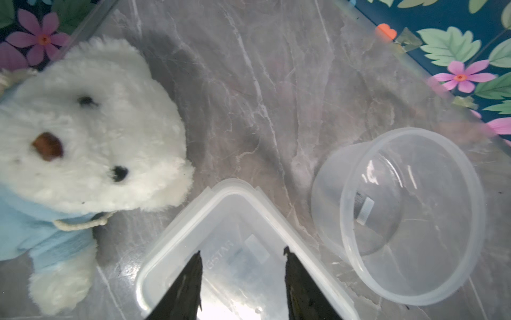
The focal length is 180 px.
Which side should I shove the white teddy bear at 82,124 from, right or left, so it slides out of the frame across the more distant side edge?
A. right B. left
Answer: B.
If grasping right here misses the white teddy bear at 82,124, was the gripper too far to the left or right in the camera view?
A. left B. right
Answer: B.
